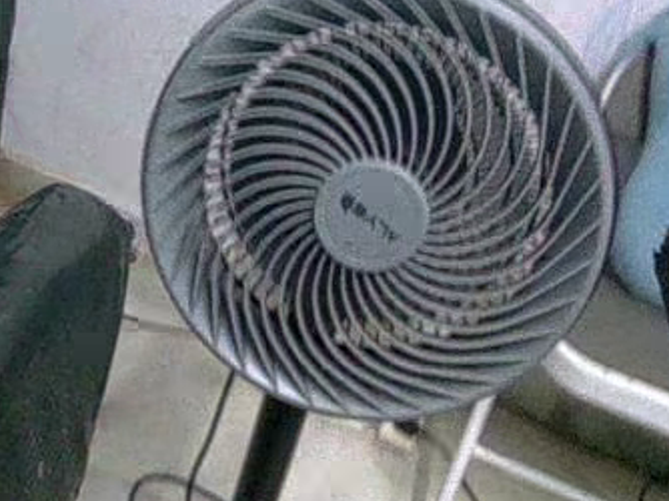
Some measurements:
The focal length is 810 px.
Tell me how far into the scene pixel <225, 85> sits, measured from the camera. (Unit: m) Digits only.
0.436
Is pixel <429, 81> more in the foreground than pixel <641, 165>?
yes
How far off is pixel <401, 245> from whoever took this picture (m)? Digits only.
0.449
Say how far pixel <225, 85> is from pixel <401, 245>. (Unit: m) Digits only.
0.130
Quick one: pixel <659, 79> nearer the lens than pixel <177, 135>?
no
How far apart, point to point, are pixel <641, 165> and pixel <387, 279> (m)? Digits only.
0.688
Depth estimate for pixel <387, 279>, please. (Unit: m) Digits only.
0.461
